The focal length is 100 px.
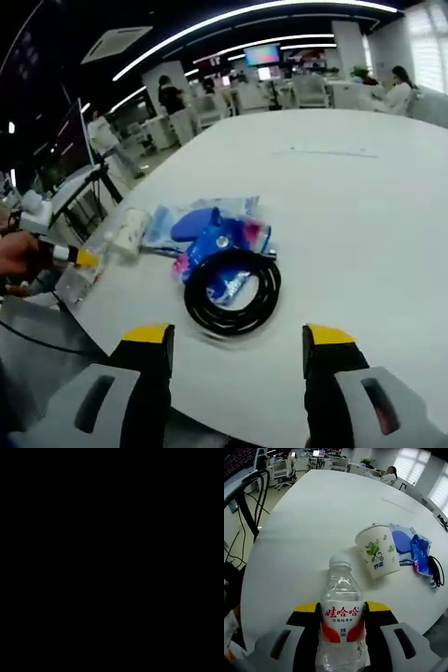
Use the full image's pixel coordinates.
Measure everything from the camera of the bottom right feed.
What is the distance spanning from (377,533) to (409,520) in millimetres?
380

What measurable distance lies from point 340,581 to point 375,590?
0.081m

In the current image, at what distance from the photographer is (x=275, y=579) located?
15.0 cm

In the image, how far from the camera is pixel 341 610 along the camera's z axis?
93 mm

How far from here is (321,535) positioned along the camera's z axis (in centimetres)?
21.1

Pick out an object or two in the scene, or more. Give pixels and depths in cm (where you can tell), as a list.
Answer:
- white table [315,518]: 23.8 cm
- paper cup [378,555]: 14.1 cm
- clear water bottle [340,616]

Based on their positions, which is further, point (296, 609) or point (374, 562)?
point (374, 562)

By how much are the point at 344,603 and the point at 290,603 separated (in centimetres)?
9.3

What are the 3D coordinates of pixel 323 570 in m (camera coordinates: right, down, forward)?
(-0.022, 0.018, 0.173)

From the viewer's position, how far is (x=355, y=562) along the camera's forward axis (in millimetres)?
190

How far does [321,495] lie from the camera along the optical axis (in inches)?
12.16

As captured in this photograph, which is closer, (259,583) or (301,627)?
(301,627)

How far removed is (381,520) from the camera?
0.284 metres

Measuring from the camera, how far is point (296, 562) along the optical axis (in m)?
0.172

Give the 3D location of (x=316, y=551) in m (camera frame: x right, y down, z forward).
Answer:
(-0.039, -0.016, 0.189)

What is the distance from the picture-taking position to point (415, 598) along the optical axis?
165mm

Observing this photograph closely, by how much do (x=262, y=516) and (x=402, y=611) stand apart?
6.762 ft

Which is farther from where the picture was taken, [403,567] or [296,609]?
[403,567]
